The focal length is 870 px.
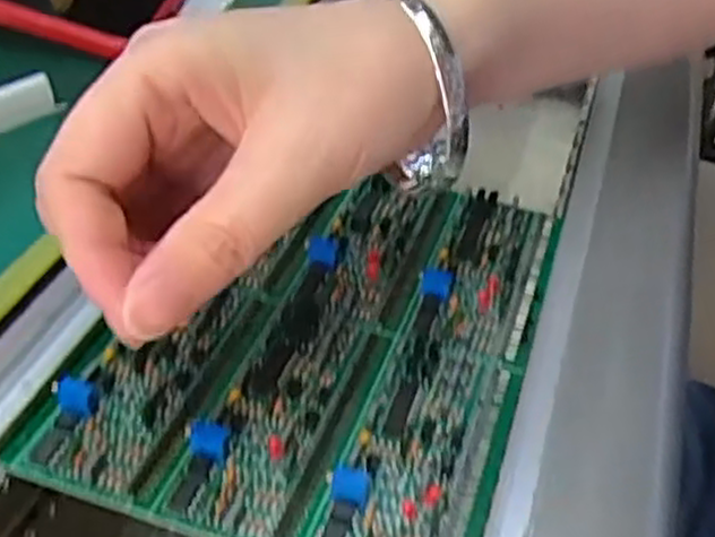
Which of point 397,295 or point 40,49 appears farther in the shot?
point 40,49

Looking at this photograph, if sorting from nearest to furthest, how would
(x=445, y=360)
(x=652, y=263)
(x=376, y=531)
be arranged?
(x=376, y=531) → (x=445, y=360) → (x=652, y=263)

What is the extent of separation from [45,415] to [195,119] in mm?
99

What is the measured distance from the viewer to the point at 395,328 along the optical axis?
0.940ft

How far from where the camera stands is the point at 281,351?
274 mm

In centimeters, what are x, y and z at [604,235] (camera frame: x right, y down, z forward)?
(9.0, -1.2, 31.0)

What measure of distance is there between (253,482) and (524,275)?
0.394 ft

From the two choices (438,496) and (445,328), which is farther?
(445,328)

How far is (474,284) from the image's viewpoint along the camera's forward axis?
301 mm

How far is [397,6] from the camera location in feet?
0.728

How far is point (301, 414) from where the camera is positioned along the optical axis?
0.845ft

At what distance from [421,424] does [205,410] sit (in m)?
0.062

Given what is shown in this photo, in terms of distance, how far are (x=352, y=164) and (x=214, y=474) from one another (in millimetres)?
94

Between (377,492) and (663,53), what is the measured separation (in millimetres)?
198

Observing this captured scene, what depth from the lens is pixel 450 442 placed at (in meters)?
0.252

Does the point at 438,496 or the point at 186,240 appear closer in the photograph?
the point at 186,240

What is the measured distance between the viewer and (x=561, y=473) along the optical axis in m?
0.236

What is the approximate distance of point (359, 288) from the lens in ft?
0.976

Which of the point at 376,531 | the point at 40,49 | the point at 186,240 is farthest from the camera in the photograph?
the point at 40,49

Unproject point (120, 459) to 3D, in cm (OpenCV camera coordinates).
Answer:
(-6.4, 5.1, 24.6)

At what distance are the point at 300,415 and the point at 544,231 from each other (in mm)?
125

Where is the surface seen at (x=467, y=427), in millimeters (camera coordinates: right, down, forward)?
(32, 46, 256)

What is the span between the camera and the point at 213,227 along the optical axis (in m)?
0.197
